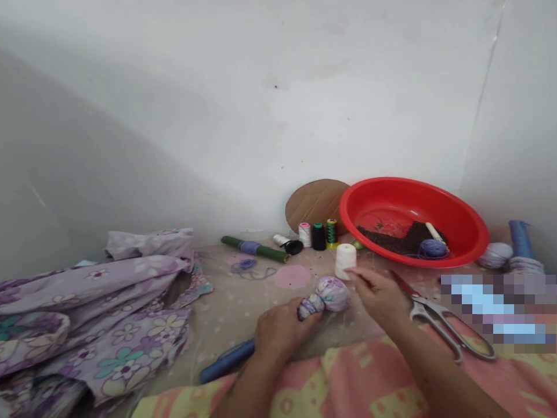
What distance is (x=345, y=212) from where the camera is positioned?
48.4 centimetres

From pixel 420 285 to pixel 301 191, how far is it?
1.478 ft

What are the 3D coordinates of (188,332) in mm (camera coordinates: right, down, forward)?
(-163, 304, 366)

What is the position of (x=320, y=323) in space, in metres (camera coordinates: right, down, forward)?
(0.080, 0.285, 0.334)

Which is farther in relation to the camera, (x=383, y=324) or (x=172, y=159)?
(x=172, y=159)

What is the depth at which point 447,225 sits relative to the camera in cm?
50.1

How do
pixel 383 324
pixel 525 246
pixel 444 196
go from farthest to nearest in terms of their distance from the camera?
1. pixel 444 196
2. pixel 525 246
3. pixel 383 324

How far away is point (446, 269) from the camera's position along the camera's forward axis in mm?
411

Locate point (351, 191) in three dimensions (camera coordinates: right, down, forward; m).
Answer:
(0.216, -0.068, 0.511)

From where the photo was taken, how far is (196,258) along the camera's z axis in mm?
627

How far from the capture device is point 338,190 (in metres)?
0.61

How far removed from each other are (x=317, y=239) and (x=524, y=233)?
52.7 centimetres

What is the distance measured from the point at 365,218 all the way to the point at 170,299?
622 mm

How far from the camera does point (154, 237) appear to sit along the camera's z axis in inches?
17.43

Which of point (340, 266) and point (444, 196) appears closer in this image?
point (340, 266)

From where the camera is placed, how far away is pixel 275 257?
569mm

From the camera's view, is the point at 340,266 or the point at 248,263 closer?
the point at 340,266

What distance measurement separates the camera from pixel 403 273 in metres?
0.42

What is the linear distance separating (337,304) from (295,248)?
0.908 ft

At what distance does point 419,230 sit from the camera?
1.817 feet

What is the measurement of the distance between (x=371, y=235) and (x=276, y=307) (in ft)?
1.33

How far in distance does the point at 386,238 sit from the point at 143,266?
2.066ft

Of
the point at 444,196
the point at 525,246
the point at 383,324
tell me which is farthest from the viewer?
the point at 444,196
